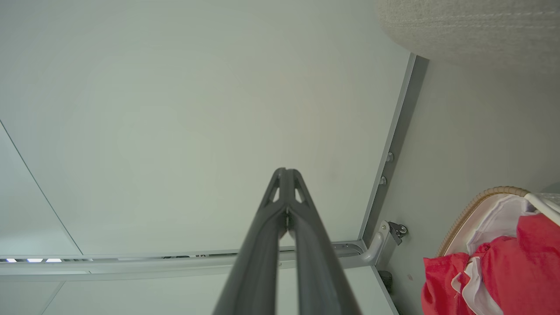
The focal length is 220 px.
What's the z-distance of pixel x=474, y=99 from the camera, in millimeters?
Roughly 487 millimeters.
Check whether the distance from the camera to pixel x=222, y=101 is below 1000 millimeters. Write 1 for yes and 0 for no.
1
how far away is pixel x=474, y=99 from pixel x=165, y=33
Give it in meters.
Roughly 0.763 meters.
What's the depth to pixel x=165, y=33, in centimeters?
Roughly 52.1 centimeters.
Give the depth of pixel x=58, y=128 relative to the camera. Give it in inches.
Roughly 23.1 inches.
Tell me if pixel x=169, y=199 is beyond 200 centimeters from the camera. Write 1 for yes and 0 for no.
0
